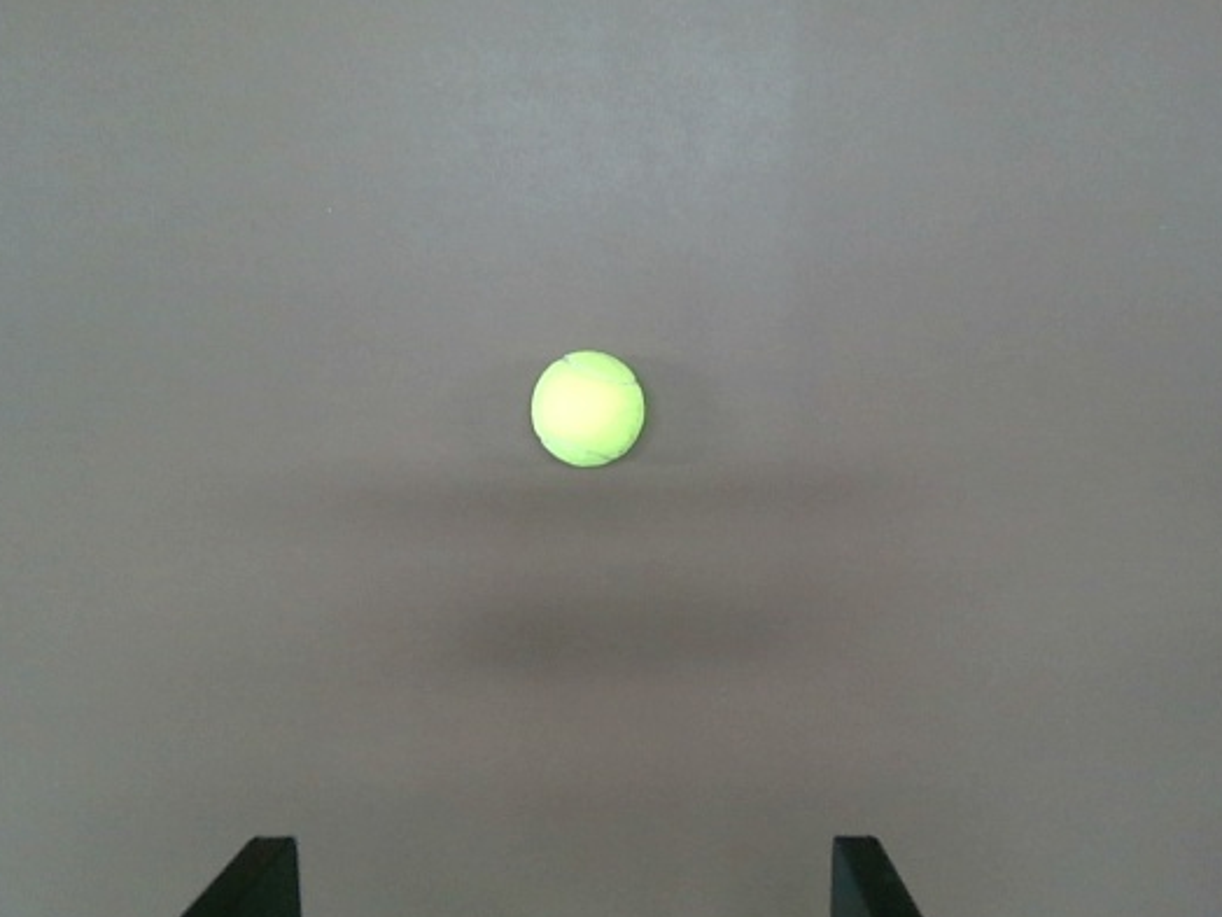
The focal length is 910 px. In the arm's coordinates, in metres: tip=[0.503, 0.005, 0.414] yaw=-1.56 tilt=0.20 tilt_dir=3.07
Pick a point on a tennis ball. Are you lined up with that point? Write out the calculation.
Tennis ball: at (588, 395)
Spot straight below the gripper: (615, 437)
Gap right in the image ≈ -0.015 m
Gap up in the image ≈ 0.024 m
Image right, in the arm's axes = (cos(yaw), sin(yaw)) = (cos(-1.56), sin(-1.56)) = (0.011, -1.000)
Image up, in the arm's axes = (-sin(yaw), cos(yaw)) = (1.000, 0.011)
Move = gap right × image right + gap up × image up = -0.015 × (0.011, -1.000) + 0.024 × (1.000, 0.011) = (0.024, 0.015) m
Target = tip + move = (0.503, 0.005) + (0.024, 0.015) = (0.527, 0.020) m
Length of the move = √(0.024² + 0.015²) = 0.028 m
Lined up (within 0.02 m)? 0.028 ≥ 0.02, so no
